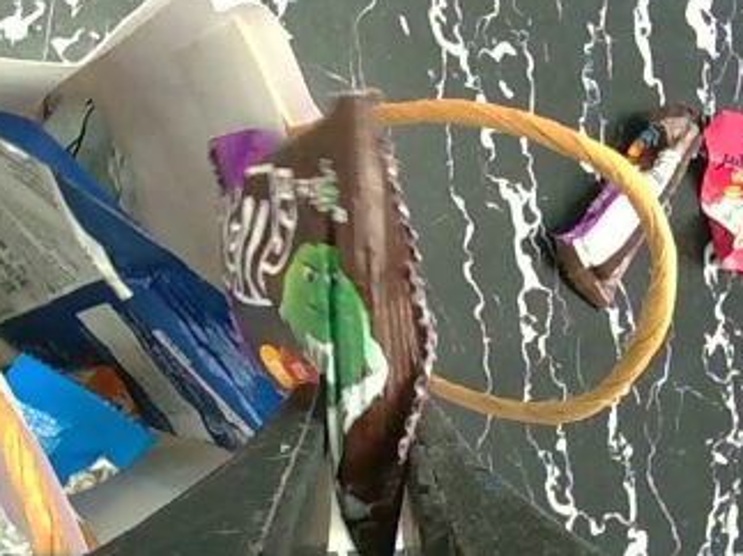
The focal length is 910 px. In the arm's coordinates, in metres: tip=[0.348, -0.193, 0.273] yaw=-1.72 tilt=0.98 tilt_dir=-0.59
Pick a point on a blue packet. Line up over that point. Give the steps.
Blue packet: pixel (81, 430)
Going straight down, the gripper lands at: (90, 337)
Offset right in the picture: about -0.008 m
Offset up in the picture: about -0.027 m
Picture right, in the arm's axes = (cos(yaw), sin(yaw)) = (cos(-1.72), sin(-1.72)) = (-0.149, -0.989)
Picture up, in the arm's axes = (-sin(yaw), cos(yaw)) = (0.989, -0.149)
Move = offset right * picture right + offset up * picture up = -0.008 * (-0.149, -0.989) + (-0.027) * (0.989, -0.149) = (-0.026, 0.012) m
Target = tip + move = (0.348, -0.193) + (-0.026, 0.012) = (0.322, -0.181) m
Length of the move = sqrt((-0.026)^2 + 0.012^2) = 0.029 m
Lined up already (within 0.02 m)? 0.029 >= 0.02, so no
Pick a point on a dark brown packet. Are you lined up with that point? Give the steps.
Dark brown packet: pixel (316, 207)
Going straight down, the gripper lands at: (90, 337)
Offset right in the picture: about -0.015 m, after correcting for the viewing angle (in raw pixels, the point is right of the landing spot)
Offset up in the picture: about 0.031 m
Picture right, in the arm's axes = (cos(yaw), sin(yaw)) = (cos(-1.72), sin(-1.72)) = (-0.149, -0.989)
Picture up, in the arm's axes = (-sin(yaw), cos(yaw)) = (0.989, -0.149)
Move = offset right * picture right + offset up * picture up = -0.015 * (-0.149, -0.989) + 0.031 * (0.989, -0.149) = (0.033, 0.010) m
Target = tip + move = (0.348, -0.193) + (0.033, 0.010) = (0.381, -0.183) m
Length of the move = sqrt(0.033^2 + 0.010^2) = 0.034 m
Lined up (within 0.02 m)? 0.034 >= 0.02, so no
